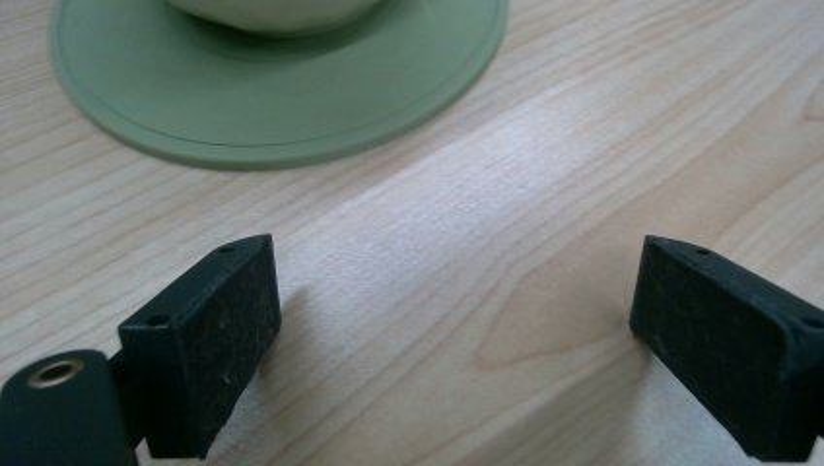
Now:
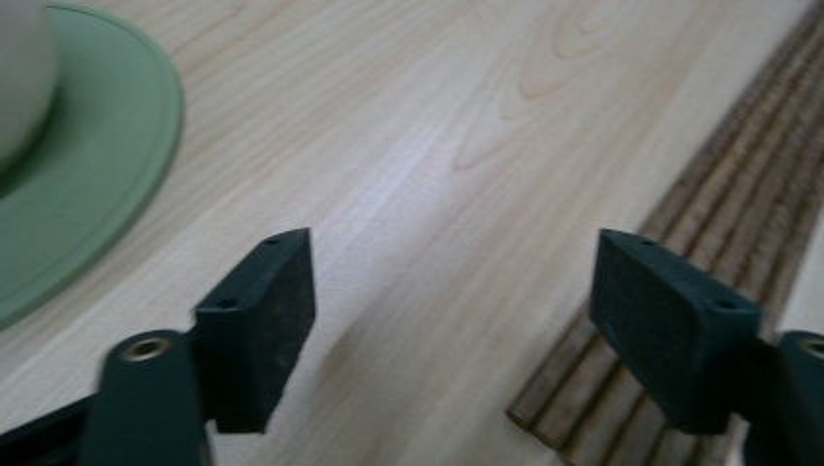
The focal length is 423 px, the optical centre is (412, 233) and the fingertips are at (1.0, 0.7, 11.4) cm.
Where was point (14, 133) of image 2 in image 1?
out of view
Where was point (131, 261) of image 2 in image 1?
[464, 124]
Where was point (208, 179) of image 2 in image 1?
[535, 69]
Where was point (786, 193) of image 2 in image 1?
out of view
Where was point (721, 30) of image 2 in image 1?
out of view
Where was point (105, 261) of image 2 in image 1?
[439, 119]
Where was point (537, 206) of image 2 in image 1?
out of view
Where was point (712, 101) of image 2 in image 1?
out of view
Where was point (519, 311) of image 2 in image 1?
out of view
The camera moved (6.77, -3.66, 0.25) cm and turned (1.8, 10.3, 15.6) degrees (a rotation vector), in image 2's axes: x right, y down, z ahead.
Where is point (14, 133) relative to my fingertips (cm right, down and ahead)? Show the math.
Same point in image 1: out of view, so can't triangulate
Depth by eye: about 12.0 cm
Right of the camera = (x - centre x) * depth / focal length = (14 - 412) * 12.0 / 423 = -11.3 cm
Down from the camera = (y - centre y) * depth / focal length = (133 - 233) * 12.0 / 423 = -2.8 cm
From the fingertips = (right, down, depth) - fingertips = (-11.3, -2.8, 12.0) - (1.0, 0.7, 11.4) = (-12.3, -3.5, 0.6) cm
Between the fingers? no
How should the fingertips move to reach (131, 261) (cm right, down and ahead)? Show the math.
Same point in image 1: (464, 124)
Lens distortion: small
Without the rotation = (464, 124) rotated by (-1.8, -10.3, -15.6) degrees = (359, 138)
Disparity in x = 359 - 131 = 228 px
Pixels from centre = 359 - 412 = -53 px
Depth = (focal length * move right - pixels from centre * move ahead) / disparity = (423 * 6.77 - (-53) * 0.25) / 228 = (2863.71 - (-13.25)) / 228 = 2876.96 / 228 = 12.6 cm
Right of the camera = (x - centre x) * depth / focal length = (131 - 412) * 12.6 / 423 = -8.4 cm
Down from the camera = (y - centre y) * depth / focal length = (261 - 233) * 12.6 / 423 = 0.8 cm
From the fingertips = (right, down, depth) - fingertips = (-8.4, 0.8, 12.6) - (1.0, 0.7, 11.4) = (-9.4, 0.1, 1.2) cm
Between the fingers? no
